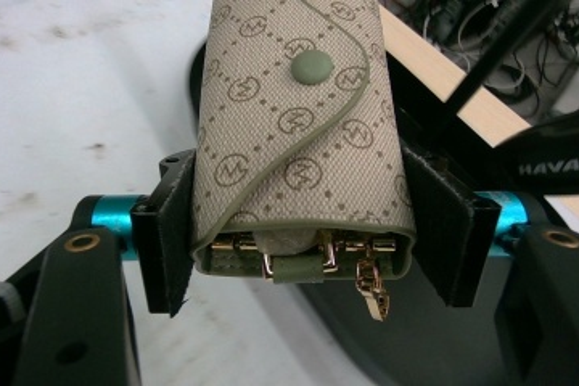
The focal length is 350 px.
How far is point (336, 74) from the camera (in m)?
0.091
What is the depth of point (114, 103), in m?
0.249
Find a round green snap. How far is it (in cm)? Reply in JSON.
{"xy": [312, 63], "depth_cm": 9.1}
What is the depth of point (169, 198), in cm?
8.0
